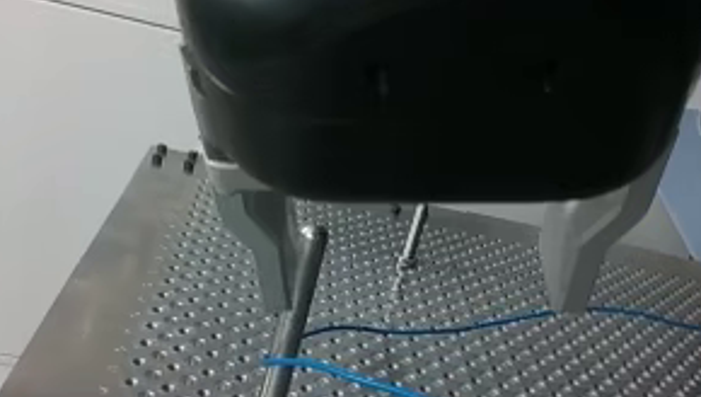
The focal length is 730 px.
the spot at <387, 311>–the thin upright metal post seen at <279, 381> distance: 26.3 centimeters
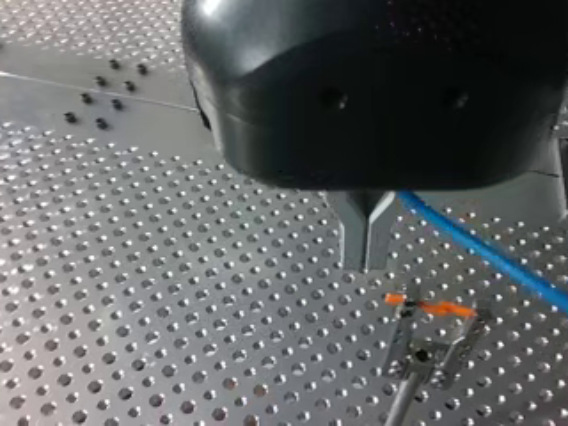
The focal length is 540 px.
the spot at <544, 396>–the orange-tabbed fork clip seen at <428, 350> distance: 16.9 centimeters
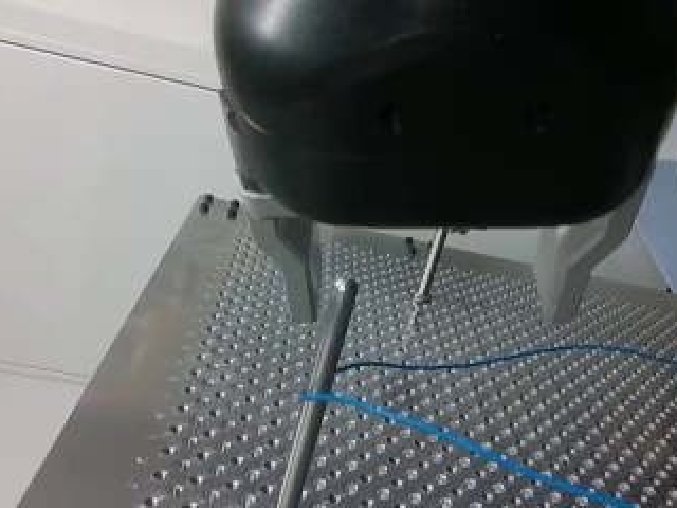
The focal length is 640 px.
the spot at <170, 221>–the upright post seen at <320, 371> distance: 105.5 centimeters
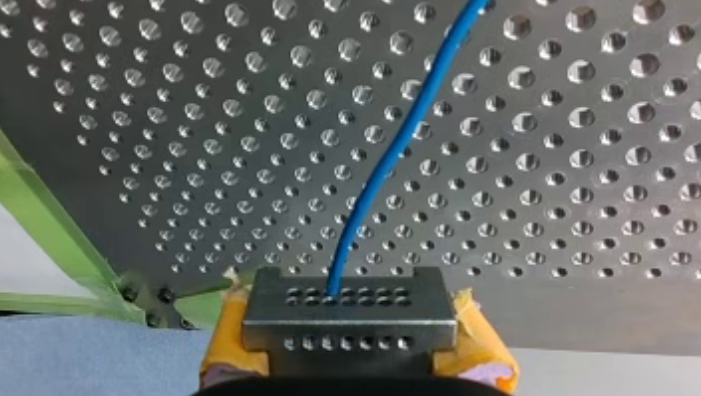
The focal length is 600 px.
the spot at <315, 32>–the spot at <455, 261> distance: 13.8 centimeters
